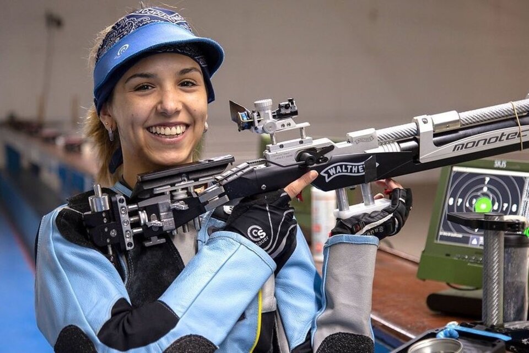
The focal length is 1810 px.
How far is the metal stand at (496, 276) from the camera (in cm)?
266.9
